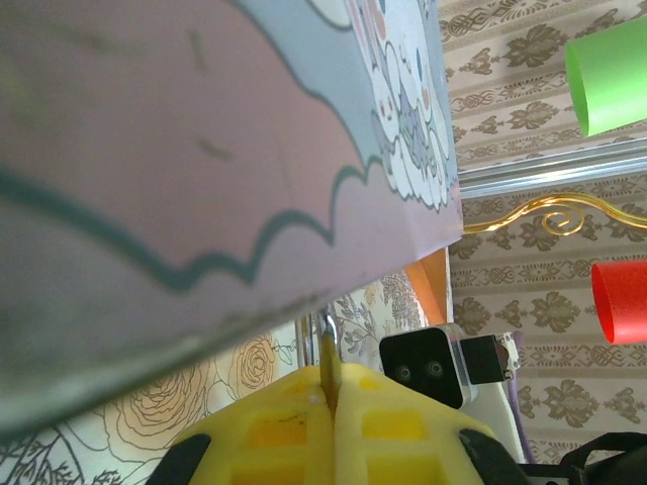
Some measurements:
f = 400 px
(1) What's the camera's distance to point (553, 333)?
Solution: About 64.1 cm.
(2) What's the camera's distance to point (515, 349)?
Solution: About 21.5 cm.
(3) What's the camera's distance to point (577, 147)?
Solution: About 68.4 cm.
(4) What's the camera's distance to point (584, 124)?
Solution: About 34.1 cm.
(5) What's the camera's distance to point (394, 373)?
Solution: About 20.9 cm.
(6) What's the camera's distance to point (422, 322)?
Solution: About 42.2 cm.
